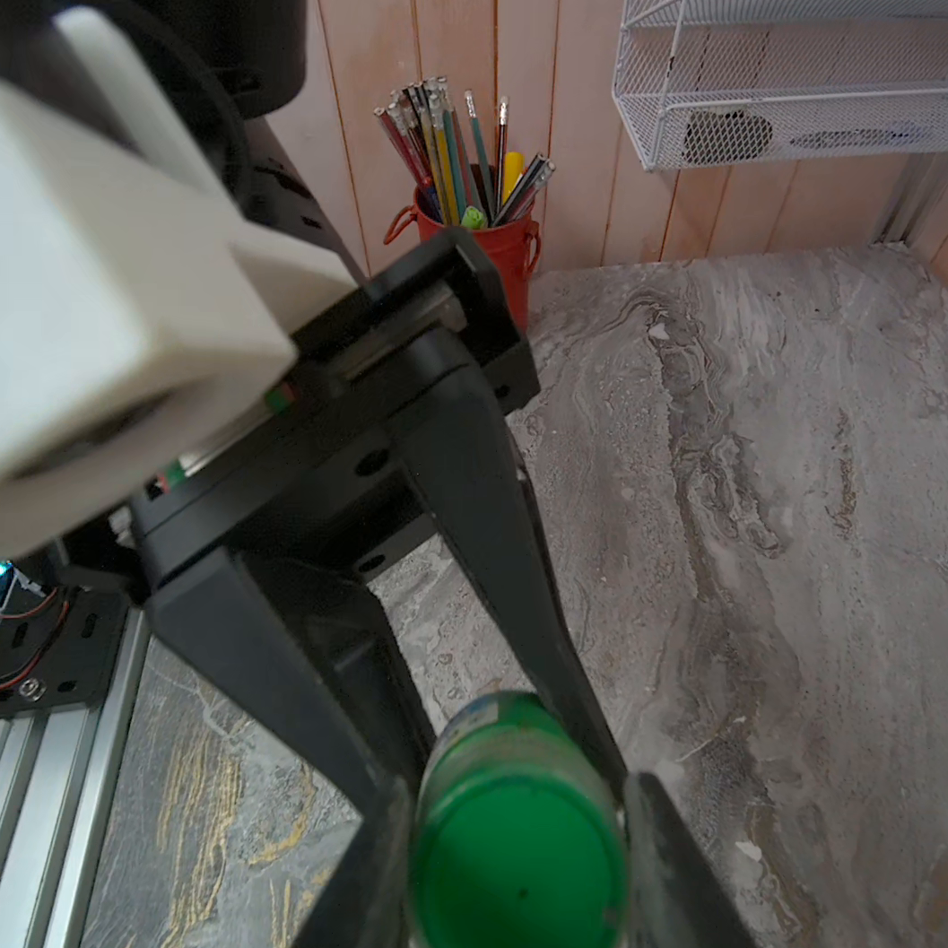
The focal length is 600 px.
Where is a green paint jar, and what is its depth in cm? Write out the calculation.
Pixel: (519, 886)
Edge pixels: (412, 851), (624, 851)
Size in pixels = 624 - 412 = 212 px
True size: about 2.9 cm
Distance from the camera = focal length * true size / size in pixels = 600 * 2.9 / 212 = 8.2 cm
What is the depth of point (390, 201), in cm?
60.2
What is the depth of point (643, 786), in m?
0.088
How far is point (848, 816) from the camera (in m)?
0.322
